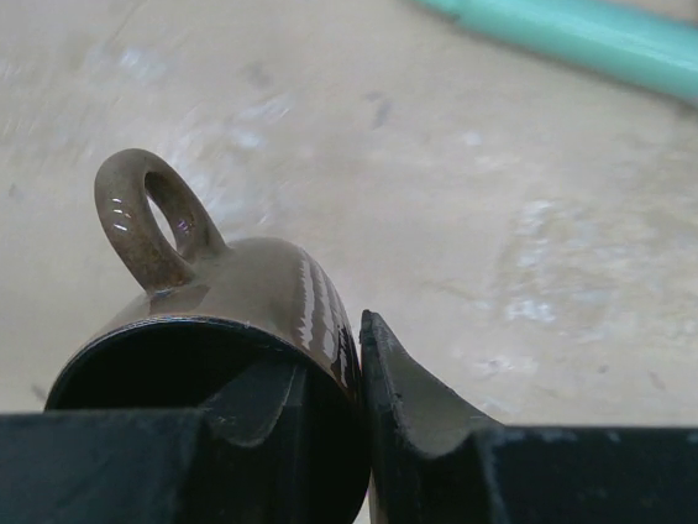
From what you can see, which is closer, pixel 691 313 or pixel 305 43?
pixel 305 43

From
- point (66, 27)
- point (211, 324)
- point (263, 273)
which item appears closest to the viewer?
point (211, 324)

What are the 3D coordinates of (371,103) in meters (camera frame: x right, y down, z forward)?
(0.012, -0.090, 0.304)

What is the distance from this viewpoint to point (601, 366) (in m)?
0.34

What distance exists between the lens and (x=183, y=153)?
1.008ft

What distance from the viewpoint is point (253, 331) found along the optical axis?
0.10m

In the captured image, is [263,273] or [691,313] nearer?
[263,273]

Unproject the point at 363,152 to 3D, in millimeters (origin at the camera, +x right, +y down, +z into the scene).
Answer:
(8, -63, 309)

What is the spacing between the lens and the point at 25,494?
0.03m

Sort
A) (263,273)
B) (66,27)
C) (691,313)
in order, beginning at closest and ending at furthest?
(263,273) < (66,27) < (691,313)

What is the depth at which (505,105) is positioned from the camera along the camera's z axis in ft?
1.00

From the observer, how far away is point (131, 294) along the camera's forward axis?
32.2 centimetres

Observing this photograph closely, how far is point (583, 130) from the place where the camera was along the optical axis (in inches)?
12.16

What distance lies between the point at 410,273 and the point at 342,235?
47 millimetres

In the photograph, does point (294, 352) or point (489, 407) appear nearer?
point (294, 352)

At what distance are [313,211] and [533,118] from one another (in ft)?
0.45

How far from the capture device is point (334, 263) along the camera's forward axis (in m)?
0.32

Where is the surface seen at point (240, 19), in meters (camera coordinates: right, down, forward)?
(-0.060, -0.134, 0.295)

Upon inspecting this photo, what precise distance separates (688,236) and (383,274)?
7.28 inches

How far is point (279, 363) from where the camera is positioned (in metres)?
0.10

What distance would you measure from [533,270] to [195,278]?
25.5 cm

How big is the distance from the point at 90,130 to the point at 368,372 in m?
0.27

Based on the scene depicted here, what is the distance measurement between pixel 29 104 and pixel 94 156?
0.05 meters
